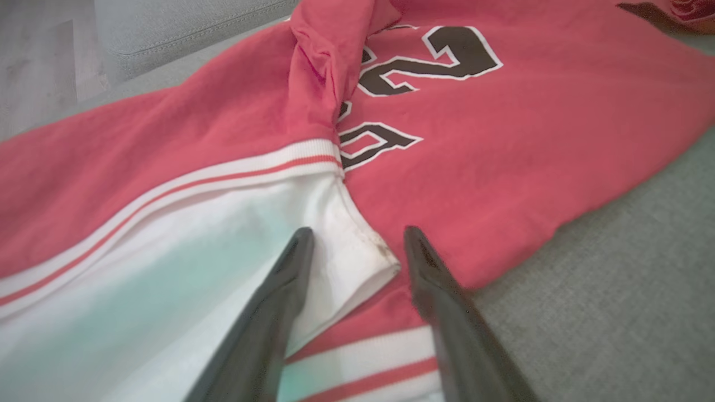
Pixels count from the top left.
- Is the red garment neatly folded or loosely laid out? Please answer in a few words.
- Loosely laid out
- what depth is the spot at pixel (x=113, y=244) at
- 104 millimetres
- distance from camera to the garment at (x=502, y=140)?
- 122 millimetres
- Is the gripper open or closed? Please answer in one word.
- Open
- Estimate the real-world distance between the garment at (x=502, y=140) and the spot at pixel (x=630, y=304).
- 79 millimetres
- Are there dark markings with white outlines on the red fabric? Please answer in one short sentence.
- Yes, the red fabric bears dark markings with white outlines.
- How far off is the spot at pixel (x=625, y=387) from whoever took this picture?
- 82 millimetres
